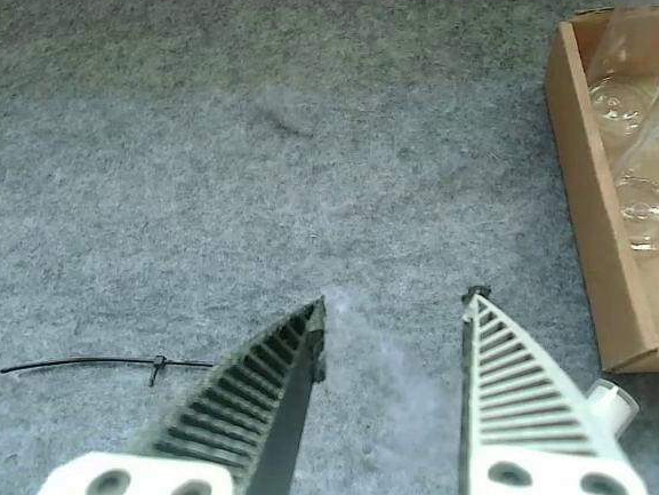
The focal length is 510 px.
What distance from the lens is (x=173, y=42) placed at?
1.020 ft

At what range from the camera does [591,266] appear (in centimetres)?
21.1

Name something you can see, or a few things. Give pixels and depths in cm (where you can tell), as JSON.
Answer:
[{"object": "box", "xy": [597, 229], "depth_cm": 20.0}, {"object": "black cable tie", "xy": [159, 361]}]

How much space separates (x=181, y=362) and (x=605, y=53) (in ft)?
0.799

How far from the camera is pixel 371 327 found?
228mm

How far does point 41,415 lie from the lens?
0.765 feet

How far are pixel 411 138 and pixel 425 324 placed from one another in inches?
3.80

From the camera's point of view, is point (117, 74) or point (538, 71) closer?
point (538, 71)

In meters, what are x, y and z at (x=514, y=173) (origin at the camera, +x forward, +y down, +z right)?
(0.248, -0.036, 0.090)

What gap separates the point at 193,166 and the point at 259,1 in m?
0.118

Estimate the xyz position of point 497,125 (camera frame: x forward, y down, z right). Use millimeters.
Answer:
(259, -62, 85)

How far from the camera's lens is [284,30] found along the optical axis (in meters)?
0.303

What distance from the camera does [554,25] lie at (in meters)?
0.279

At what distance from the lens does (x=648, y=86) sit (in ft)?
0.823

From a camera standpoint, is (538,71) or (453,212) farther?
(538,71)

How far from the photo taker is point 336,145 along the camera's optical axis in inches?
10.51

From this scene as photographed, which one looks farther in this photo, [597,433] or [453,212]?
[453,212]

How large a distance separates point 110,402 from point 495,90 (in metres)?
0.240
